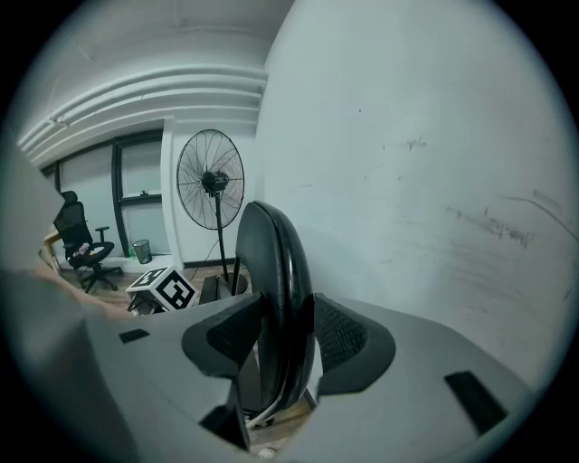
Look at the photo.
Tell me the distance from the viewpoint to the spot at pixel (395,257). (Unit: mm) roughly 170 millimeters
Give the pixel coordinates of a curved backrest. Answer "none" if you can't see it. (281,270)
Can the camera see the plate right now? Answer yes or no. no
